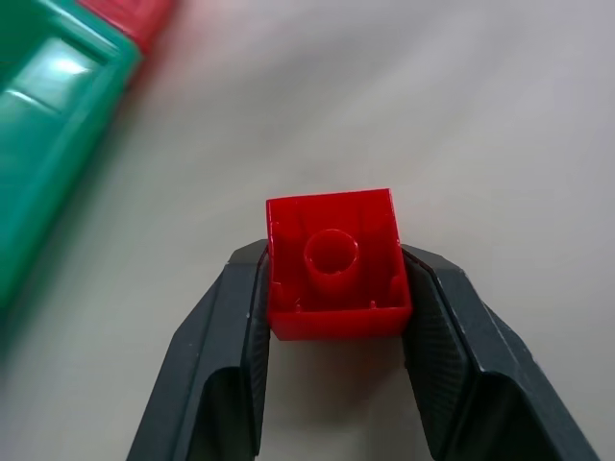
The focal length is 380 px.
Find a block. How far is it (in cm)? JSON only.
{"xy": [336, 264], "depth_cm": 9.2}
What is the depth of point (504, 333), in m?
0.06
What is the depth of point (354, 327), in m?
0.09
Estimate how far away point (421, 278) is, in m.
0.08
